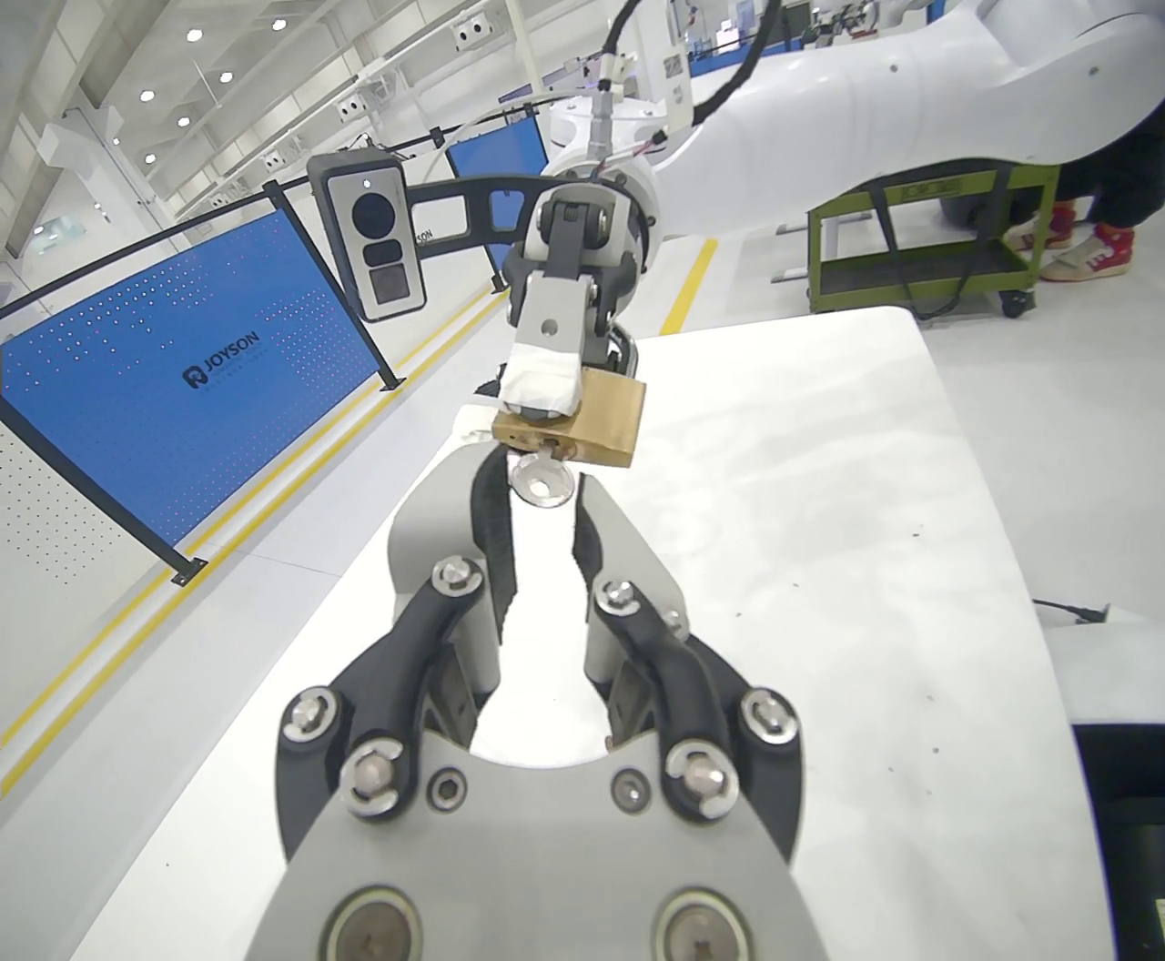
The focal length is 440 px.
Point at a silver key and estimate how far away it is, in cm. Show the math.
Location: (541, 483)
Endpoints: (521, 460), (564, 504)
Apparent size = √((564 − 521)² + (504 − 460)²) = 62 px
Real size ≈ 1.8 cm
Depth = focal length × real size ÷ apparent size = 440 × 1.8 ÷ 62 = 12.8 cm
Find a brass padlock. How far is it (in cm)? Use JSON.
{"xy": [584, 422], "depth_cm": 13.2}
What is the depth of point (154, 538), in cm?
167.1
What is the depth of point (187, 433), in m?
1.761
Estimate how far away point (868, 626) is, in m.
0.277
